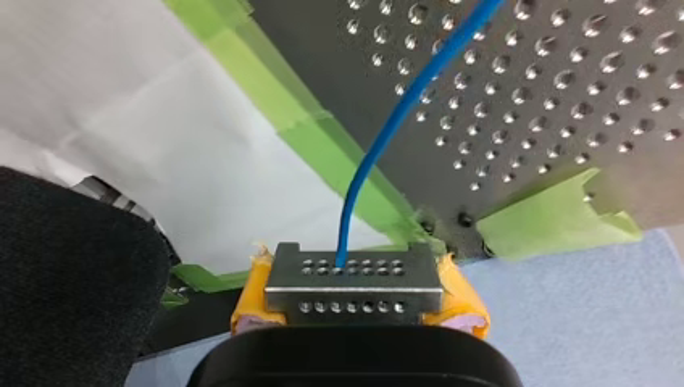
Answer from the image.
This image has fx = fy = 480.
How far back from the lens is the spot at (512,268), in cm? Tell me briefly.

From where the picture was taken, the spot at (512,268) is about 34.3cm away.

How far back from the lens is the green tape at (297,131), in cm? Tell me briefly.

From where the picture was taken, the green tape at (297,131) is about 29.9cm away.

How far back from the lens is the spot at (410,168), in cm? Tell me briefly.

From where the picture was taken, the spot at (410,168) is about 29.7cm away.

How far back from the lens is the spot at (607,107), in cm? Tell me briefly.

From where the picture was taken, the spot at (607,107) is about 22.7cm away.

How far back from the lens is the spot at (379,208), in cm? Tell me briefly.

From where the picture was taken, the spot at (379,208) is about 33.9cm away.

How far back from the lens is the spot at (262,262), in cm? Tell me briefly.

From where the picture was taken, the spot at (262,262) is about 12.8cm away.

